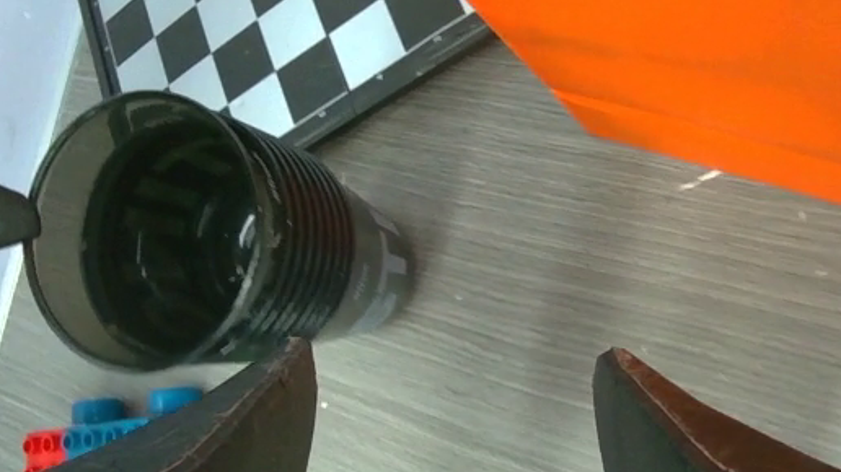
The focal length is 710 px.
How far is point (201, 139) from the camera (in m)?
0.250
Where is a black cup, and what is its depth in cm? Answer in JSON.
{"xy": [209, 253], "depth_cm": 28.8}
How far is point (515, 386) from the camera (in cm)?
33.0
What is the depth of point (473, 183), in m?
0.350
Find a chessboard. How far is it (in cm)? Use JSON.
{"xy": [271, 8], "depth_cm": 38.7}
